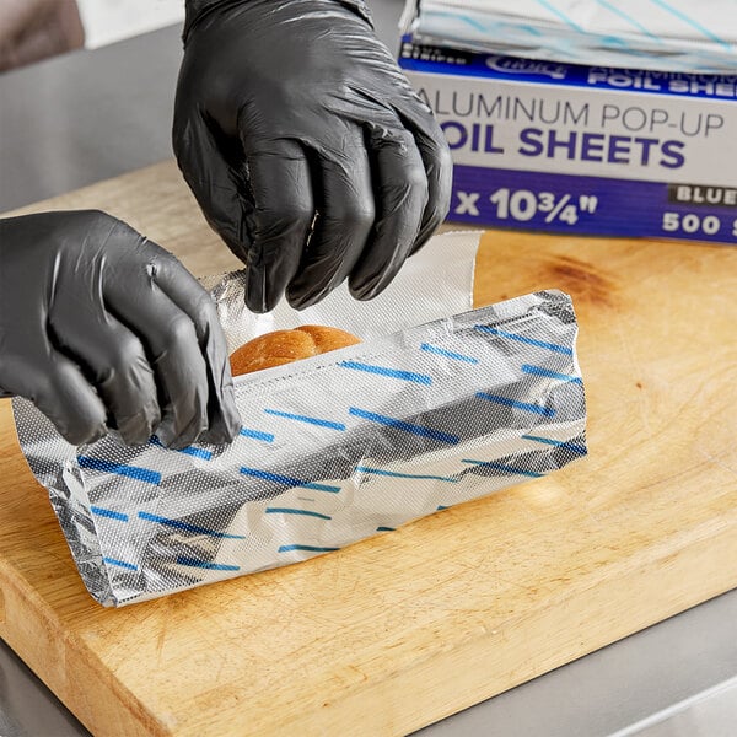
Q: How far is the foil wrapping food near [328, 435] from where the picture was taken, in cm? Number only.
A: 94.1
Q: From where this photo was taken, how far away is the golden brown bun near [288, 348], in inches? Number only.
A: 39.0
